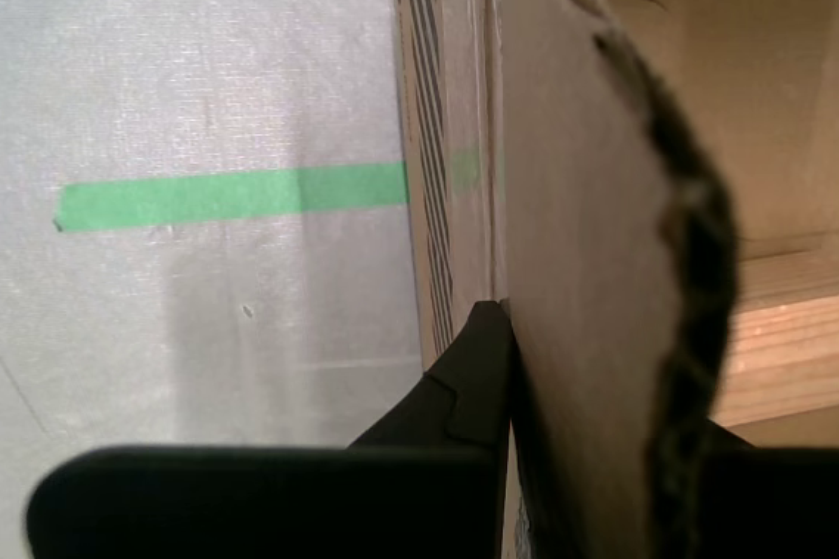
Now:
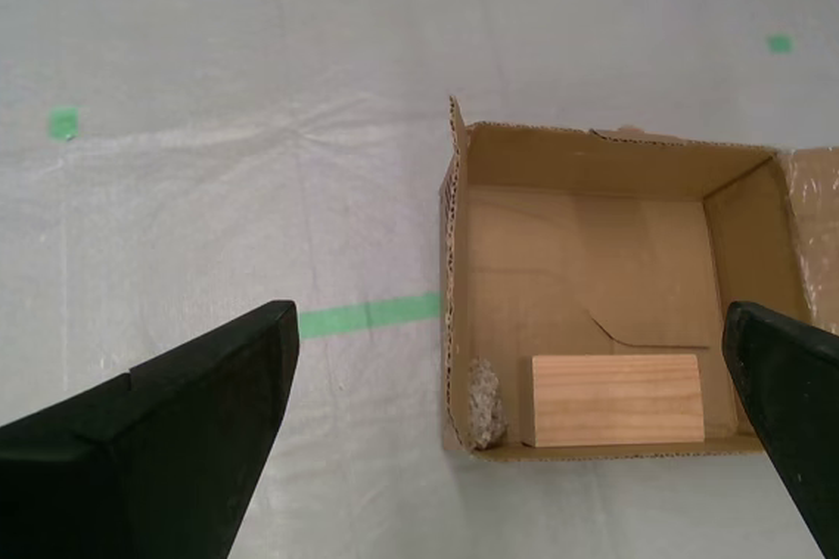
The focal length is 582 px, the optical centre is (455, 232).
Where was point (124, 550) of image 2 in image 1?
on the gripper
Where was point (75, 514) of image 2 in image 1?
on the gripper
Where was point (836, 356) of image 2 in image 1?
on the gripper
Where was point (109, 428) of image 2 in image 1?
on the gripper
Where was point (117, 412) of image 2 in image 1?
on the gripper
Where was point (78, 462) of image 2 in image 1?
on the gripper
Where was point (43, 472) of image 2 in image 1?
on the gripper
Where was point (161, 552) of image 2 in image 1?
on the gripper
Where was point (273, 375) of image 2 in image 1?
on the gripper
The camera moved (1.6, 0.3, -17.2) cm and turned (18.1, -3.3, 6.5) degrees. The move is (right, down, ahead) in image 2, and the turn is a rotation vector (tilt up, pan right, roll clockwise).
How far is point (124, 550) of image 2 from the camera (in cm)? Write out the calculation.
Same point in image 1: it moves with the camera, so can't triangulate
Estimated depth ≈ 6.0 cm
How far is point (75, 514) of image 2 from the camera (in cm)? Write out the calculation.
Same point in image 1: it moves with the camera, so can't triangulate
Estimated depth ≈ 5.3 cm
